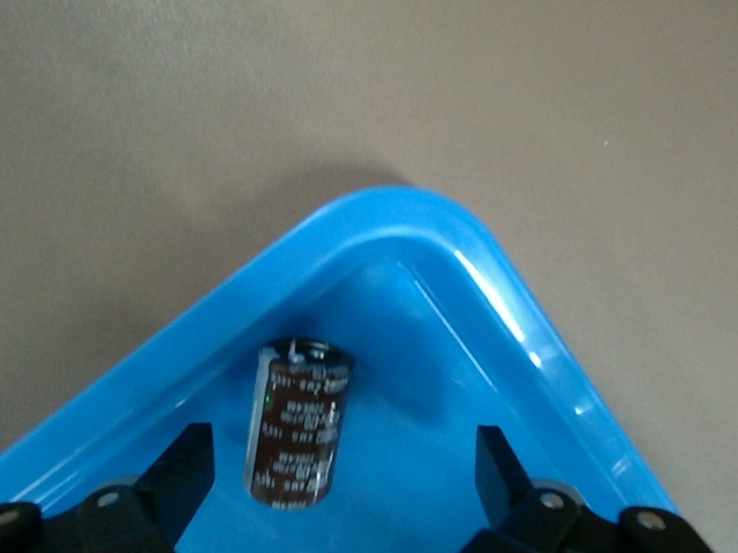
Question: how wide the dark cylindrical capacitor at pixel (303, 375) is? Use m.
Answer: 0.026 meters

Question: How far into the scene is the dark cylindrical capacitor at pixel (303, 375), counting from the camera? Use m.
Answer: 0.127 meters

